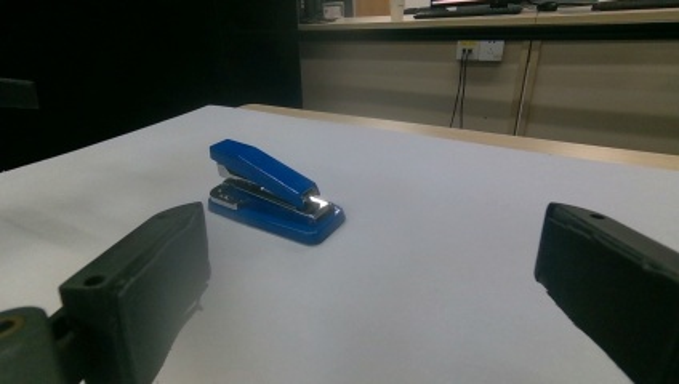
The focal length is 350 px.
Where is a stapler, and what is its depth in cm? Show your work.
Position in the image: (265, 196)
Endpoints: (260, 228), (284, 165)
Apparent size = sqrt((284 - 260)^2 + (228 - 165)^2) = 67 px
True size ≈ 5.7 cm
Distance = focal length * true size / apparent size = 350 * 5.7 / 67 = 29.8 cm
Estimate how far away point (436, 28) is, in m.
1.057
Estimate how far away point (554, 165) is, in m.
0.360
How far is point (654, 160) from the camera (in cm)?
39.8
